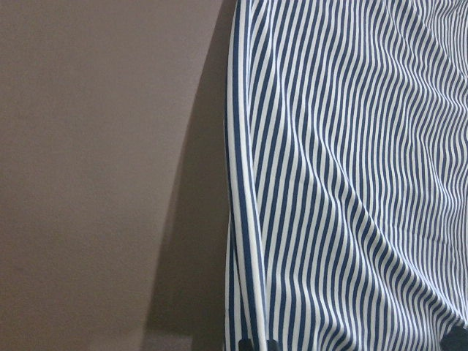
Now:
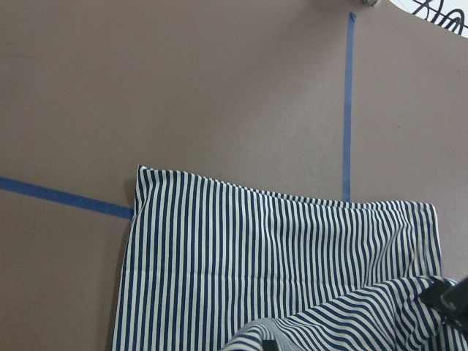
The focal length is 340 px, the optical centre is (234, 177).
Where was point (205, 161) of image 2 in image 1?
out of view
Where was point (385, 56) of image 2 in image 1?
out of view
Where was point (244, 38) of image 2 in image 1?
out of view
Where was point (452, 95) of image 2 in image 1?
out of view
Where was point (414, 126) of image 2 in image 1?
out of view
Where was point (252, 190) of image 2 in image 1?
out of view
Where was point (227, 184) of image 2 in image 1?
out of view
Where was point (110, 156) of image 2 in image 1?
out of view
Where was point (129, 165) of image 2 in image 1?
out of view
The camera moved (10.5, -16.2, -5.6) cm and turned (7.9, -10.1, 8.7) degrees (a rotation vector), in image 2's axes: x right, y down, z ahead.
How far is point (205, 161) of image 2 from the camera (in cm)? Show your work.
In image 1: out of view, so can't triangulate
Depth by eye ~ 33.6 cm
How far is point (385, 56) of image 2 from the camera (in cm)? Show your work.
In image 1: out of view, so can't triangulate
Depth by eye ~ 46.9 cm
